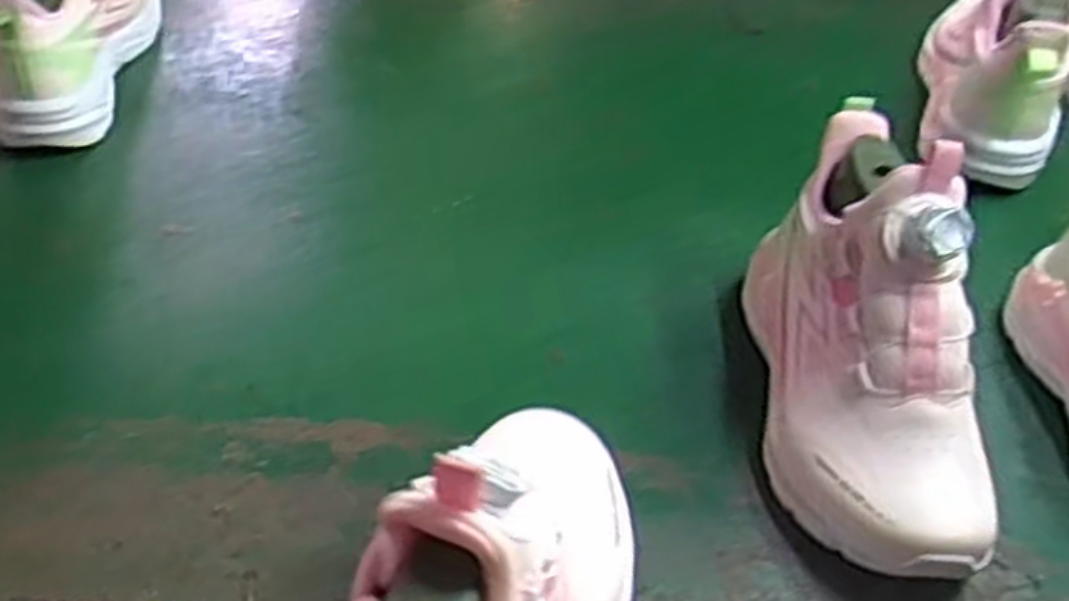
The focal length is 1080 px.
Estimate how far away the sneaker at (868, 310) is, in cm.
57.6
